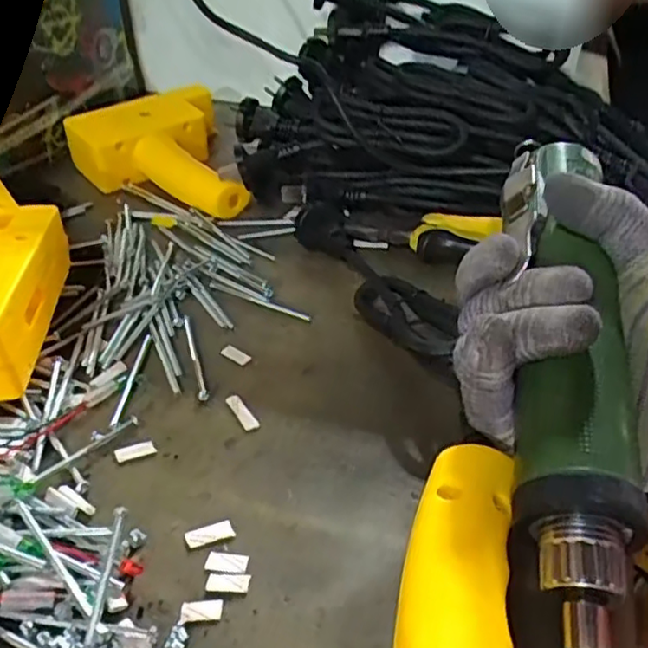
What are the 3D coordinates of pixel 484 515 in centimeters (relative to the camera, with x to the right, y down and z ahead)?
(5.5, 6.5, 22.1)

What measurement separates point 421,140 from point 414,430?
204 mm

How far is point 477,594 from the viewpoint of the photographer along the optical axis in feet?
0.67

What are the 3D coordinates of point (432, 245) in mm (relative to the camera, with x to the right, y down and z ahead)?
(72, -52, 431)

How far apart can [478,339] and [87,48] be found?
1.546 ft

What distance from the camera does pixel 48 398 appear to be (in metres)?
0.33

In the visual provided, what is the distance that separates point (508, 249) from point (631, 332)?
0.06 m

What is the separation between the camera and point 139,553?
0.886 feet

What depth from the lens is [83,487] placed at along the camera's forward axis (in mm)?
292

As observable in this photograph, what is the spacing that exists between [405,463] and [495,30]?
326 millimetres

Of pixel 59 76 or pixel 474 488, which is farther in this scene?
pixel 59 76

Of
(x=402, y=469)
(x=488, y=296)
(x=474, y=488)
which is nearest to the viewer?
(x=474, y=488)

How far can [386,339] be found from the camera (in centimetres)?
36.9

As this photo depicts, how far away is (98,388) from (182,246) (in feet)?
0.45

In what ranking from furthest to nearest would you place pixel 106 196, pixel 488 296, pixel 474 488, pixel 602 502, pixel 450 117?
1. pixel 106 196
2. pixel 450 117
3. pixel 488 296
4. pixel 474 488
5. pixel 602 502

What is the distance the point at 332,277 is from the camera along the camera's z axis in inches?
16.57

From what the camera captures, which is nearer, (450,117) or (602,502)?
(602,502)

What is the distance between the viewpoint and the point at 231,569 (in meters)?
0.26

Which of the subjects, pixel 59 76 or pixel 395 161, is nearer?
pixel 395 161

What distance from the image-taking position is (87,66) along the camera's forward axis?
1.798 feet

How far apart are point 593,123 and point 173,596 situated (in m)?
0.40

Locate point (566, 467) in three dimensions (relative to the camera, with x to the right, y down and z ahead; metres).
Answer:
(0.076, 0.045, 0.204)

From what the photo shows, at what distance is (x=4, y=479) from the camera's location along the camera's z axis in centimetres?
28.0
